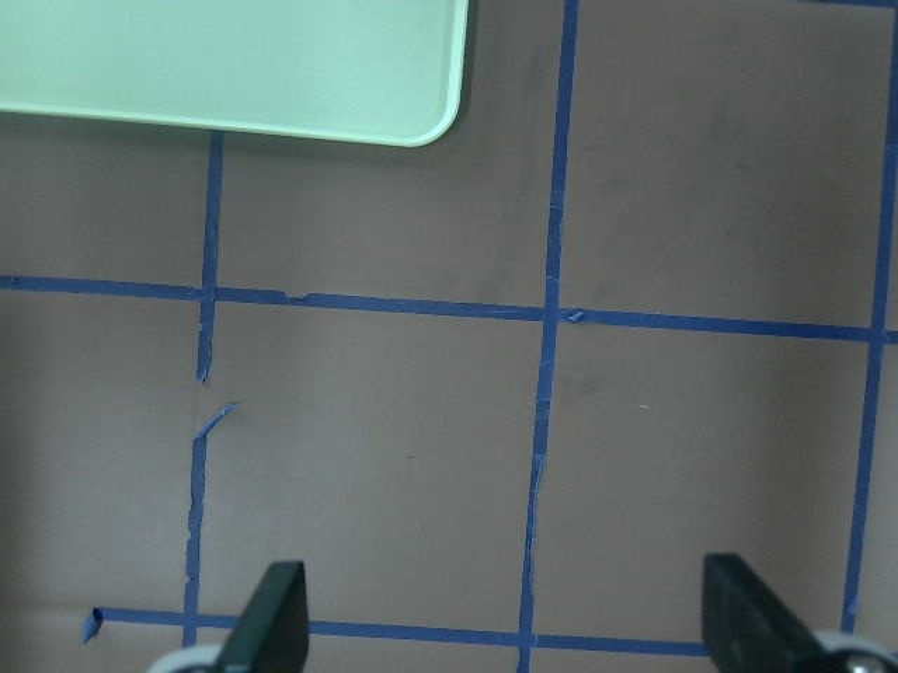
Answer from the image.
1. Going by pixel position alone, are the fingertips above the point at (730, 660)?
Yes.
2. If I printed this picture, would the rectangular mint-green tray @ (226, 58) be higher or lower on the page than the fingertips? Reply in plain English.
In the picture, the rectangular mint-green tray @ (226, 58) appears higher than the fingertips.
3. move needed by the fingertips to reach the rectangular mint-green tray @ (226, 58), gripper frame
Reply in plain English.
Head 17.2 cm left, 22.2 cm up and 31.5 cm forward.
